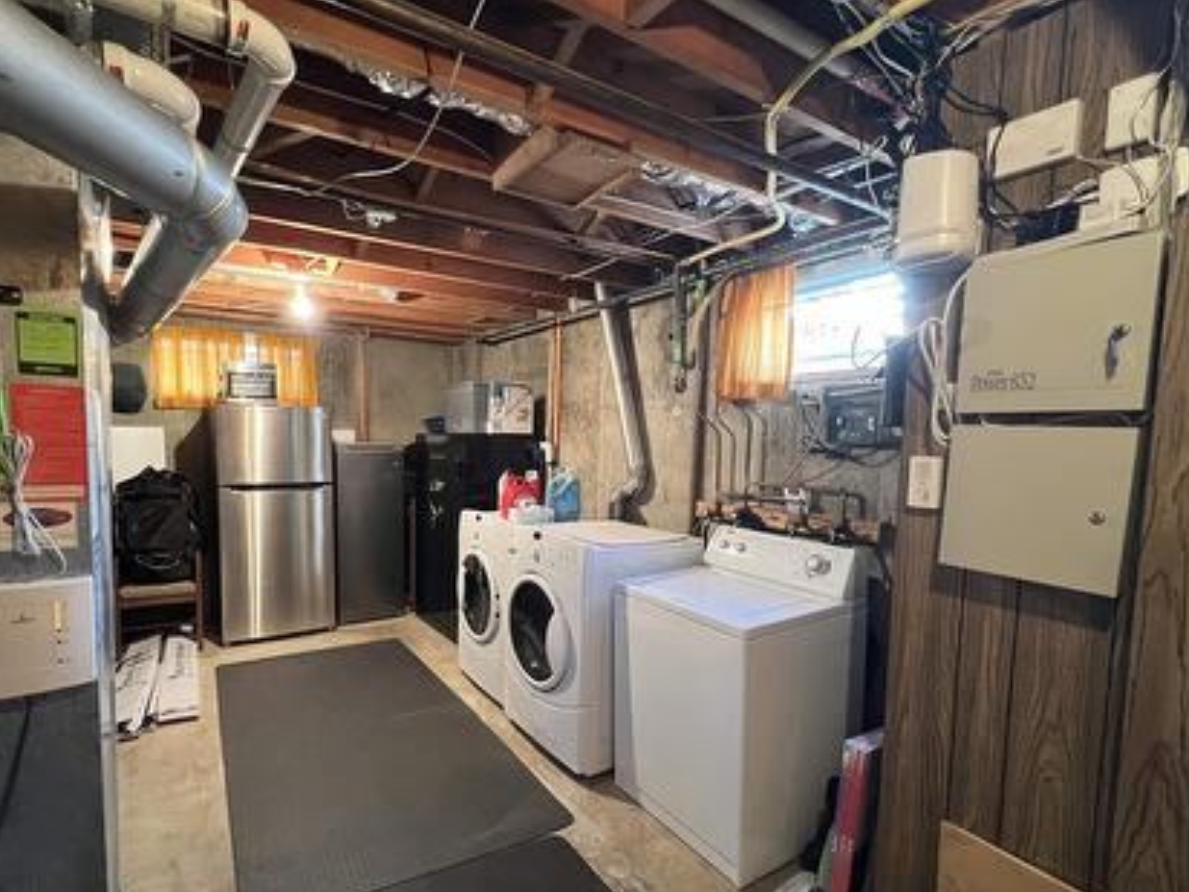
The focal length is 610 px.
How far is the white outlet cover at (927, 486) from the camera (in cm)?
149.1
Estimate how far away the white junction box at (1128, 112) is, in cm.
115.3
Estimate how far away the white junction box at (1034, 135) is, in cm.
127.8
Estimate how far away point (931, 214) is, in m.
1.34
